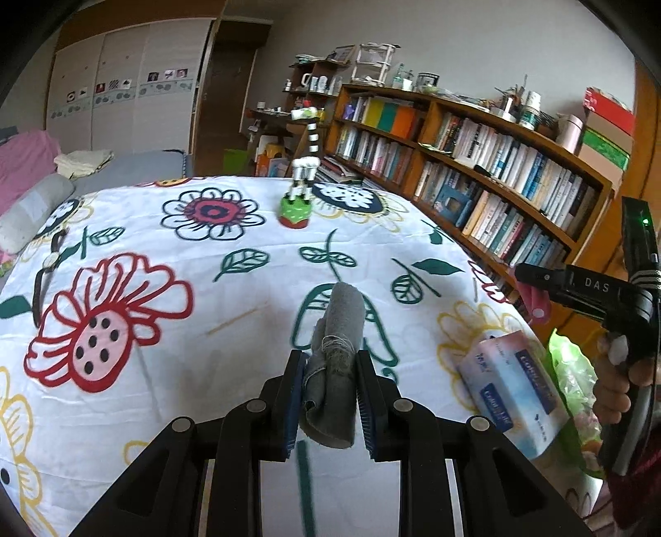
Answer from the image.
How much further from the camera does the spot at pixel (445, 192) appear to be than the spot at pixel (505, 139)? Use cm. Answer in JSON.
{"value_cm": 31.2}

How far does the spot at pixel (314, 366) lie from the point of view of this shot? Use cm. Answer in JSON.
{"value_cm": 11.2}

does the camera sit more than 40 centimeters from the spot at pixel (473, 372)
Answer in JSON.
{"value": false}

